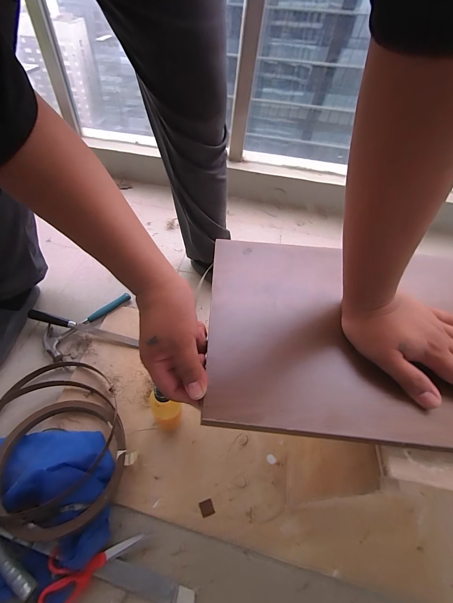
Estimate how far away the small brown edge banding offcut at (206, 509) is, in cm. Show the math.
Edges: (204, 499), (209, 516)
Actual size ≈ 3.2 cm
Apparent size = √((209 - 204)² + (516 - 499)²) = 18 px
Focal length ≈ 270 px
Depth = focal length · actual size / apparent size = 270 · 3.2 / 18 = 48.0 cm
